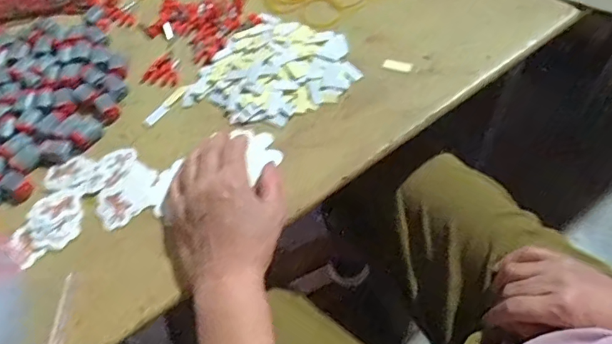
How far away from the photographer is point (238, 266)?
1.280 ft

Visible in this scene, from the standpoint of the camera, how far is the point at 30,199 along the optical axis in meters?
0.476

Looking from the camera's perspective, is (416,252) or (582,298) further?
(416,252)

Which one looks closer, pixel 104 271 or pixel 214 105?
pixel 104 271

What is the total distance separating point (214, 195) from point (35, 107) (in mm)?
251

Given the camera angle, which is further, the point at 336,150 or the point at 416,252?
the point at 416,252

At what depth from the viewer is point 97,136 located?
51.4 cm

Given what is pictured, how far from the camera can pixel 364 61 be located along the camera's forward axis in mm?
544

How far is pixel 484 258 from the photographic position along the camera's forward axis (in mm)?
520

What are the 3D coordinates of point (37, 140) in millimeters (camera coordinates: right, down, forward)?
(-271, -32, 505)

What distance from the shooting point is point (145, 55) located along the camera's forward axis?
22.36 inches

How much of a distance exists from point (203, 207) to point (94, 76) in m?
0.237

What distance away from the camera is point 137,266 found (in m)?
0.441

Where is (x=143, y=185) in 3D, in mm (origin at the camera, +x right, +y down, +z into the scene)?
(-155, 13, 479)

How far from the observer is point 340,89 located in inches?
20.60

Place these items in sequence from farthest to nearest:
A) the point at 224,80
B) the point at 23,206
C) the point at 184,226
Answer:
the point at 224,80 > the point at 23,206 > the point at 184,226

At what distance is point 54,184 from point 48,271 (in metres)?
0.088

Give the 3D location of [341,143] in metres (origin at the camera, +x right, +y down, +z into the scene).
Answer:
(0.035, -0.028, 0.491)

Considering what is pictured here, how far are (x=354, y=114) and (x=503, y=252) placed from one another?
0.209 metres

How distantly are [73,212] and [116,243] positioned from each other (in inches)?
2.16

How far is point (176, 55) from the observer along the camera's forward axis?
0.565 metres

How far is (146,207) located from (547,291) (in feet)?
1.231

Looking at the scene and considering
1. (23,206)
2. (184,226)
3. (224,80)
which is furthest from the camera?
(224,80)
